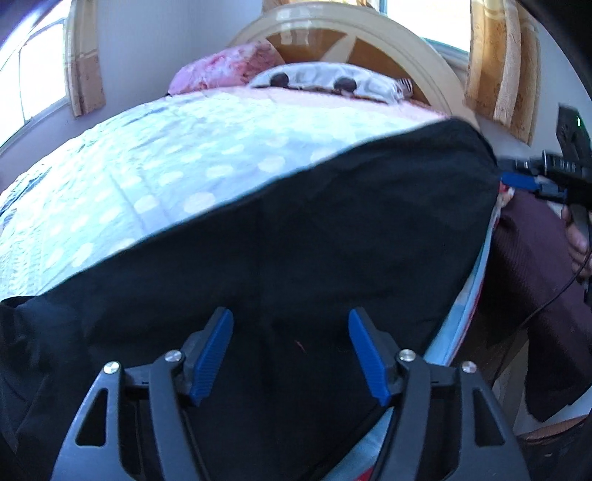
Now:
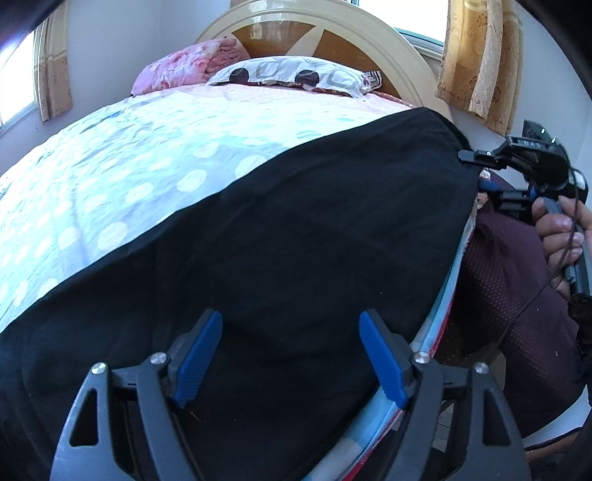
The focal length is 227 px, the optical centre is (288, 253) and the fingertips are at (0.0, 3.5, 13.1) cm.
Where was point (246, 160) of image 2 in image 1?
[318, 150]
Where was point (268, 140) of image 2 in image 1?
[332, 137]
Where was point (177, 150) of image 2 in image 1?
[246, 140]
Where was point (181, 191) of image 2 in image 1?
[263, 170]
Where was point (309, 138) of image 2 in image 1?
[367, 138]
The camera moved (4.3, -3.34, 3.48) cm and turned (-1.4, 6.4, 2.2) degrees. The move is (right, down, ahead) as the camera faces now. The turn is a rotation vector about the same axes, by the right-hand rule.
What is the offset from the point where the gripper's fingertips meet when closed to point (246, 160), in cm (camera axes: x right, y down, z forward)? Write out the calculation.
In image 1: (318, 150)
Lens distortion: too large to triangulate
Estimated depth ≈ 20.6 cm
Right of the camera ≈ -4.1 cm
Down from the camera ≈ -9.1 cm
Offset = (right, down, depth) − fingertips = (-4.1, -9.1, 20.6) − (0.0, 3.5, 13.1) = (-4.1, -12.6, 7.5) cm
Between the fingers? no
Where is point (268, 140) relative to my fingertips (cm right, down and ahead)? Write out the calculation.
In image 1: (332, 137)
Lens distortion: too large to triangulate
Estimated depth ≈ 23.2 cm
Right of the camera ≈ -2.3 cm
Down from the camera ≈ -12.7 cm
Offset = (right, down, depth) − fingertips = (-2.3, -12.7, 23.2) − (0.0, 3.5, 13.1) = (-2.3, -16.2, 10.1) cm
Between the fingers? no
